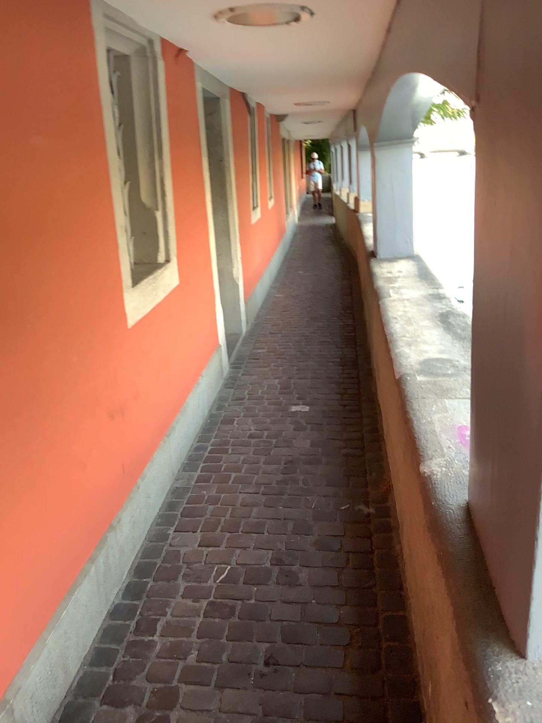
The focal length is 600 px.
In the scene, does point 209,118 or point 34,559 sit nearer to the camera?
point 34,559

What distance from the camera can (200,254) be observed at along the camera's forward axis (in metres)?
3.69

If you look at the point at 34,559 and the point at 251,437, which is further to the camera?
the point at 251,437

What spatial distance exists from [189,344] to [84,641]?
183 centimetres

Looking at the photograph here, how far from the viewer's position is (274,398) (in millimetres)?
3750

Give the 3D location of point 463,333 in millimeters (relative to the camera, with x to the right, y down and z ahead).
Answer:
(860, -118, 2711)

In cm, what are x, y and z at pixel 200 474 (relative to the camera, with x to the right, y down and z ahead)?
(-34, 55, 287)

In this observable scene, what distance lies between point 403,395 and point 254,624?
92cm

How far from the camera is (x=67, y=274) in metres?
1.82

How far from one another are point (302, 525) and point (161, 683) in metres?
0.87

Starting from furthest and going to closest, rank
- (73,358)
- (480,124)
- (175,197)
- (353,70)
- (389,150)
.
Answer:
(389,150) > (353,70) > (175,197) > (73,358) > (480,124)

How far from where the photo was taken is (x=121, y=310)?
2.30m

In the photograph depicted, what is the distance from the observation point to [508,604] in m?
1.01

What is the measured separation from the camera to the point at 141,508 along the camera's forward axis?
2367 millimetres

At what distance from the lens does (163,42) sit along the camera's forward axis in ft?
9.43

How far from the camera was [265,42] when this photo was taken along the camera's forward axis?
3.01 m

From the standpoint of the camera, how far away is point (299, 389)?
3.84 metres

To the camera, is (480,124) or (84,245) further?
(84,245)

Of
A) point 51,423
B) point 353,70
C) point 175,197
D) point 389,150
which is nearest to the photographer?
point 51,423

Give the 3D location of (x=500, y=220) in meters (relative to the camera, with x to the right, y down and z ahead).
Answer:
(0.37, -0.23, 0.98)

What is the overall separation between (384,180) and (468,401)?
353 cm

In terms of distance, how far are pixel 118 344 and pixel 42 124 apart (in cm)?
84

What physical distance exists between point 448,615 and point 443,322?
1.93 m
